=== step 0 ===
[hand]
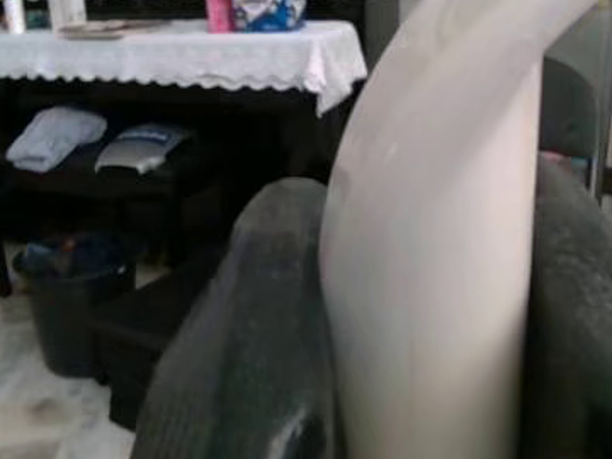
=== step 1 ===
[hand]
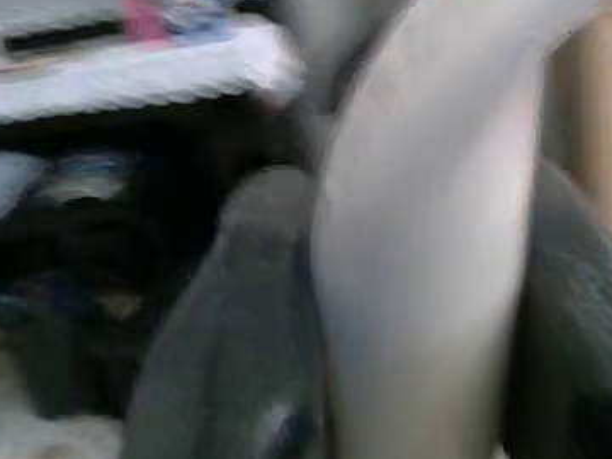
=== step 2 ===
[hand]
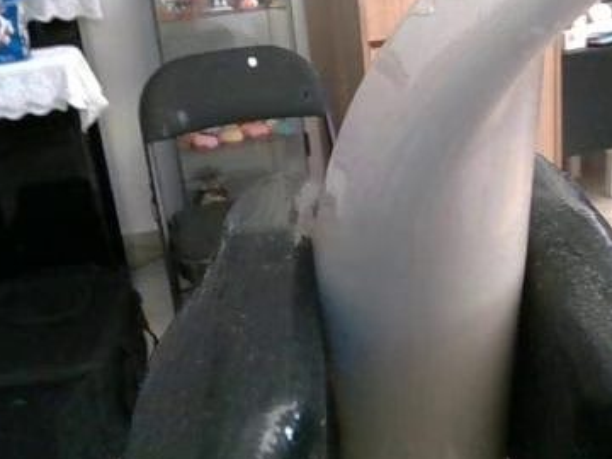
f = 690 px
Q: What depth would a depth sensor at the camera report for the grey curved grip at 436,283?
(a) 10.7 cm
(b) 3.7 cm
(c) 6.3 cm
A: c
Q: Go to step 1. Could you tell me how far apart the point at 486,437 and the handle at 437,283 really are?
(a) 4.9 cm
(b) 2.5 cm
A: b
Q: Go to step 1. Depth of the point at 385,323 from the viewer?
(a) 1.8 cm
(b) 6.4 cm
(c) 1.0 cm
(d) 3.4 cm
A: b
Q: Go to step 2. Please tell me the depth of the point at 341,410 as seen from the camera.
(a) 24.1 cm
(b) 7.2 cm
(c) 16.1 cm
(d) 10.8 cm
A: b
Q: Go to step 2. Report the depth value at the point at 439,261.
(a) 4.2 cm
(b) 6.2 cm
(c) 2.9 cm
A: b
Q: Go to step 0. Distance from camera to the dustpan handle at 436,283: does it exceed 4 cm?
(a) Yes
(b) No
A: a
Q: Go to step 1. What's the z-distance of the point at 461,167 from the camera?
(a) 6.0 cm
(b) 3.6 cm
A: a
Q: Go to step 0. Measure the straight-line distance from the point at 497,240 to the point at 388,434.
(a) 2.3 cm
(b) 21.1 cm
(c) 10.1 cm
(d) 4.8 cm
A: a
